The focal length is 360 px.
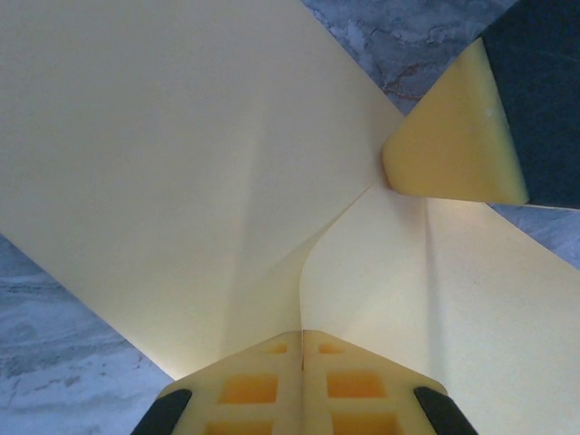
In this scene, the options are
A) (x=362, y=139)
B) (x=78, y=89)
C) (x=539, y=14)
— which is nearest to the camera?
(x=539, y=14)

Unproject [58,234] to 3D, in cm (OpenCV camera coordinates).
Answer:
(-5.5, 0.4, 8.2)

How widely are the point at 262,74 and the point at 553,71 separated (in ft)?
0.222

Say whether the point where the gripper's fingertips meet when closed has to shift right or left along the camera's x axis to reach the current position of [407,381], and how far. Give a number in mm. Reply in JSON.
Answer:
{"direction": "right", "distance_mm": 19}

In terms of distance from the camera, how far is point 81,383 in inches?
3.17

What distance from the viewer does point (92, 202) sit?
0.278 feet

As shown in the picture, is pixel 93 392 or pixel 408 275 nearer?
pixel 93 392

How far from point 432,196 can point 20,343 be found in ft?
0.334

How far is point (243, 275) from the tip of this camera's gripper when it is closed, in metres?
0.025

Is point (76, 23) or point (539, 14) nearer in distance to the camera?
point (539, 14)

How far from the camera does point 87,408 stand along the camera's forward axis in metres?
0.080

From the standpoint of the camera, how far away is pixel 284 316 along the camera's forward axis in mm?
95

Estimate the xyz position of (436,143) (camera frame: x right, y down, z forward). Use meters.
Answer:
(0.034, -0.018, 0.084)

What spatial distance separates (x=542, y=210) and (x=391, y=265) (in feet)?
0.208

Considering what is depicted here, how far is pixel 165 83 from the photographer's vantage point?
0.092 metres

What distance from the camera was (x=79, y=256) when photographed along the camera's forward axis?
3.26 inches

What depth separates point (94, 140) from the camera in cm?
8.6

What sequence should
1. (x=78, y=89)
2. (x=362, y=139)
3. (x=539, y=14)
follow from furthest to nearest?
(x=362, y=139), (x=78, y=89), (x=539, y=14)

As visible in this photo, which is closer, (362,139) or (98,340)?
(98,340)

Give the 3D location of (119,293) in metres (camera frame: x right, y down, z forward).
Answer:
(-0.042, 0.018, 0.085)

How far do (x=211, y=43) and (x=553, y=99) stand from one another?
8.1 cm

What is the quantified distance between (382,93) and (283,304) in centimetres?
7.0

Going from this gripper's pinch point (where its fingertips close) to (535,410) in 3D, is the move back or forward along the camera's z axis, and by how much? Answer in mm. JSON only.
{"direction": "forward", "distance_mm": 22}

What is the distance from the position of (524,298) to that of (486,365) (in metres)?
0.026

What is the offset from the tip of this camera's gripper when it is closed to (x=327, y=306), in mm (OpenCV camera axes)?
(8, -11, 5)

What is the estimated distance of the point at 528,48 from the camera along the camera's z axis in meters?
0.066

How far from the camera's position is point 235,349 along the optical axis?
0.091 meters
